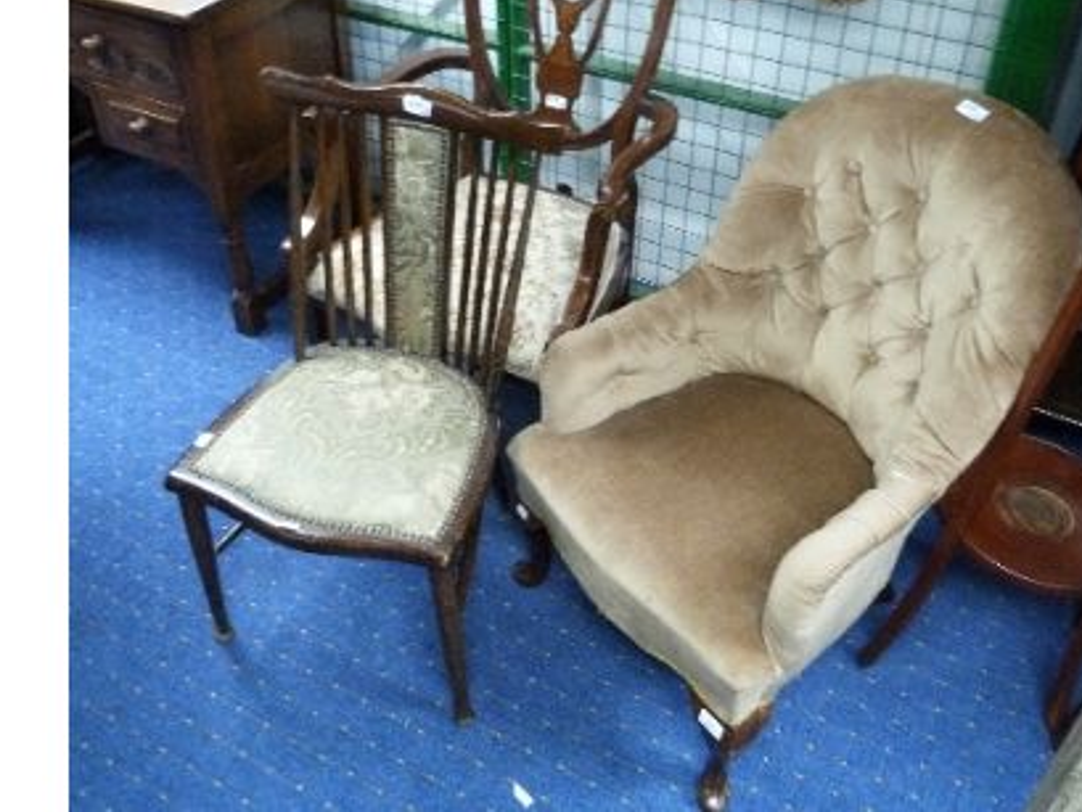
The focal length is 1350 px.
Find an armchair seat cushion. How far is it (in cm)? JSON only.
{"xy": [694, 519], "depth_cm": 175.3}
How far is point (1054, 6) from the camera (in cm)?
190.3
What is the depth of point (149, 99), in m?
2.223
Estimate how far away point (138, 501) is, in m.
2.174
